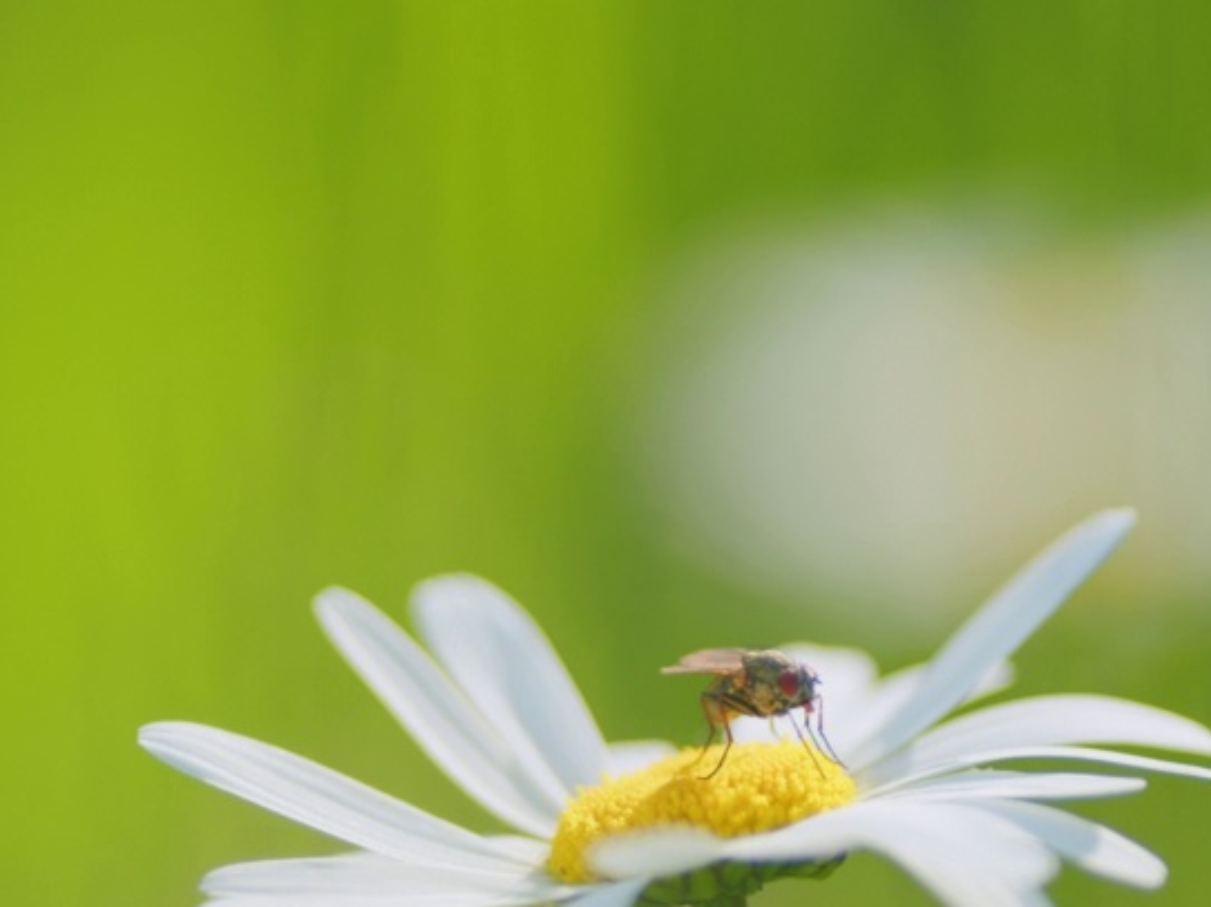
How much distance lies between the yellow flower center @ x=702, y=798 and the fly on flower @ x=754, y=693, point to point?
1.2 centimetres
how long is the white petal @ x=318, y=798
1.8 centimetres
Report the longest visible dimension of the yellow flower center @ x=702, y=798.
1.3 centimetres
